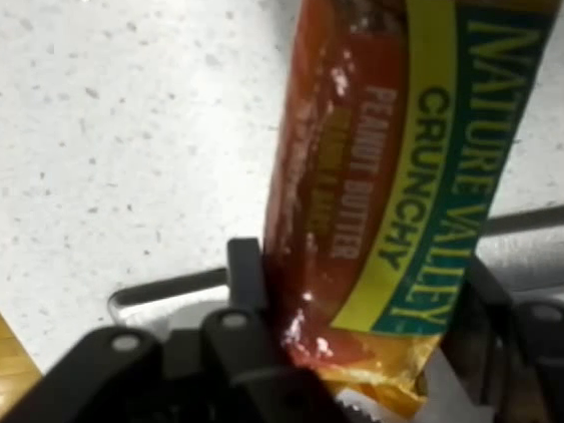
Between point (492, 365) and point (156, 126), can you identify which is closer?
point (492, 365)

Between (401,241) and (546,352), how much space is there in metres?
0.031

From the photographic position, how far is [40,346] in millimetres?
281

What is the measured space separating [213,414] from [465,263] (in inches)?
2.10

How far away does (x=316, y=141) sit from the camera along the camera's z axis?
4.99 inches

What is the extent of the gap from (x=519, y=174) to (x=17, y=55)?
0.498 ft

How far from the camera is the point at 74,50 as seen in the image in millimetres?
201

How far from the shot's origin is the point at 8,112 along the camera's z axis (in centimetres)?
21.4

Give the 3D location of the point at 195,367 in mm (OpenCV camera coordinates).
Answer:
(-15, 26, 122)

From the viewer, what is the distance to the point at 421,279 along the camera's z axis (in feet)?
0.451

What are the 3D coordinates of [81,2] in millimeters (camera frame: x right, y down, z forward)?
(-54, -56, 192)

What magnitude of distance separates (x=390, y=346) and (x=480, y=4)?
66mm

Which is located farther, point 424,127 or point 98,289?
point 98,289

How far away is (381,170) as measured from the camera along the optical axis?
12.6cm

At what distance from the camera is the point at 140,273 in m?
0.256

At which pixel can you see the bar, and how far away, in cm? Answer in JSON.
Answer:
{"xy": [407, 131], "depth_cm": 12.3}

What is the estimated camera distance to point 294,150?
13.1cm

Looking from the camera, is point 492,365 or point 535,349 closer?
point 535,349

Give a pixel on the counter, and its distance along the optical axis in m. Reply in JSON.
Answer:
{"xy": [16, 51], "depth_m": 0.202}
